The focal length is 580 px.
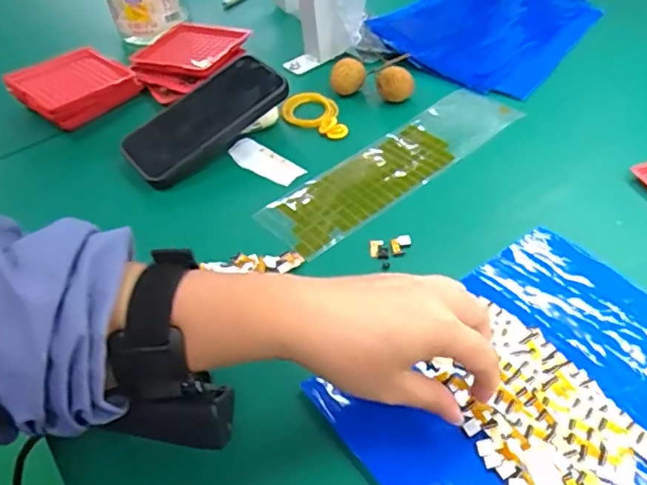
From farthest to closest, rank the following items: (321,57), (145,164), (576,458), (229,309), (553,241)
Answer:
(321,57) > (145,164) > (553,241) > (576,458) > (229,309)

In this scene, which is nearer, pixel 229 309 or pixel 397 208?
pixel 229 309

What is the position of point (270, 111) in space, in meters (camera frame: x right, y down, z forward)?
(-0.050, -0.124, 0.547)

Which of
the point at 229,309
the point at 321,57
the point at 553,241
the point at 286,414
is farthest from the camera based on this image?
the point at 321,57

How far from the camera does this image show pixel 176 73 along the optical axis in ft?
1.979

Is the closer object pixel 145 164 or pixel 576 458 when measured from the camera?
pixel 576 458

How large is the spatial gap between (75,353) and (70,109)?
37.1 cm

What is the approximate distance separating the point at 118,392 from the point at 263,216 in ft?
0.693

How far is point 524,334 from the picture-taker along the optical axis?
380 millimetres

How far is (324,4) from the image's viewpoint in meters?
0.598

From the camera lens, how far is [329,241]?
455 mm

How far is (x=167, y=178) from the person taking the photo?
507 millimetres

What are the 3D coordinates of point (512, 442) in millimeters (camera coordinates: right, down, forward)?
(108, 114, 328)

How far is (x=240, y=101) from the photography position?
21.13 inches

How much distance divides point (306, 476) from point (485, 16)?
0.586m

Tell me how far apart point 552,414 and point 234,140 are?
353 mm

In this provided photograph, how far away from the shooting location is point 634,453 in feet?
1.044

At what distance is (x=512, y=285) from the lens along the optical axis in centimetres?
41.1

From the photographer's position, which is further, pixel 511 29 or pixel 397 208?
pixel 511 29

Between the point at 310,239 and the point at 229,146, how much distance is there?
0.455 feet

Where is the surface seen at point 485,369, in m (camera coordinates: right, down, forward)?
(0.086, 0.068, 0.305)

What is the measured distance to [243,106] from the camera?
529 millimetres
